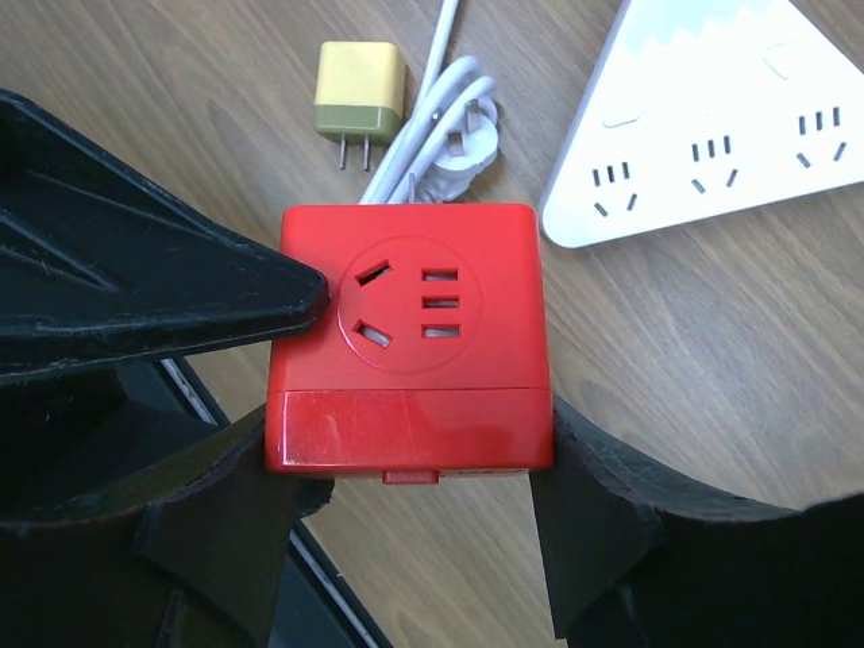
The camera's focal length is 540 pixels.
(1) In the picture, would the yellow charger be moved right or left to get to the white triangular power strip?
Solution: Right
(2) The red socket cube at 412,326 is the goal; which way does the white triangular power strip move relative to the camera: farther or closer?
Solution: Closer
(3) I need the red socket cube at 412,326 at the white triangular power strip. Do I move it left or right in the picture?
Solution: Right
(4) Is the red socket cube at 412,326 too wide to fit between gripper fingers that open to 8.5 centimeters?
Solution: No
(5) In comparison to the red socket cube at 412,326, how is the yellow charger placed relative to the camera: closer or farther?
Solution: Farther
